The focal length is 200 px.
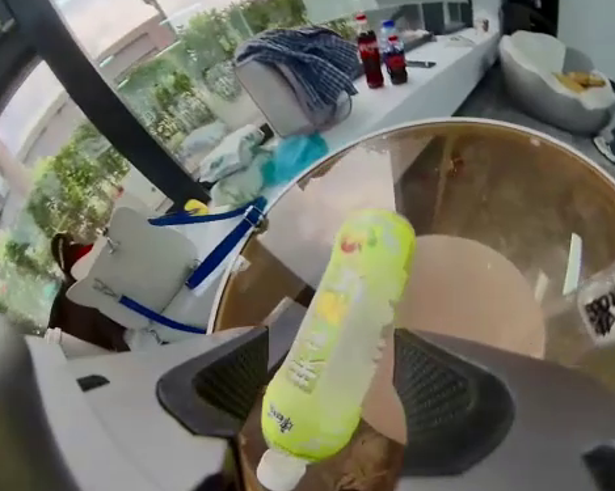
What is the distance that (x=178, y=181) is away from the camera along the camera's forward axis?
44.3 cm

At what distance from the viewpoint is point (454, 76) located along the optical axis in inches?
21.87

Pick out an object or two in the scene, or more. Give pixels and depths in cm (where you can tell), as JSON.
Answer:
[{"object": "checked cloth", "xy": [300, 54], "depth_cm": 31.0}, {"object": "yellow-green bottle", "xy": [338, 324]}]

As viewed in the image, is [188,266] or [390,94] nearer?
[188,266]

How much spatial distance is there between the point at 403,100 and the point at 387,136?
12.08 inches

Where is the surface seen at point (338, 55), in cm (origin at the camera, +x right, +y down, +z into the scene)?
(6.6, -45.5, 35.3)

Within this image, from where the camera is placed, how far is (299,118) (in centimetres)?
42.8

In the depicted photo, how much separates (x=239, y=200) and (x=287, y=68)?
1.006 feet

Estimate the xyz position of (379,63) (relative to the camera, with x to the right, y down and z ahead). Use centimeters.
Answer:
(21.8, -58.0, 46.0)

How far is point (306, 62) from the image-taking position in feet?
1.051

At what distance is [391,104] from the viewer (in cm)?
44.5

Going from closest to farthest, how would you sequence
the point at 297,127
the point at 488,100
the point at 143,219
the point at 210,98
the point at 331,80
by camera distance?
the point at 143,219
the point at 331,80
the point at 297,127
the point at 210,98
the point at 488,100

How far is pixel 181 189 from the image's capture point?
458mm

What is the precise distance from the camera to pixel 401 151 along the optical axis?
285mm

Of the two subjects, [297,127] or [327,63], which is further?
[297,127]

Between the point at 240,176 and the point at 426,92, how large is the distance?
2.176 ft

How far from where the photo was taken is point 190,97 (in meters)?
0.532

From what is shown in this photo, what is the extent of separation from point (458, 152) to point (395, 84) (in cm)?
46.5
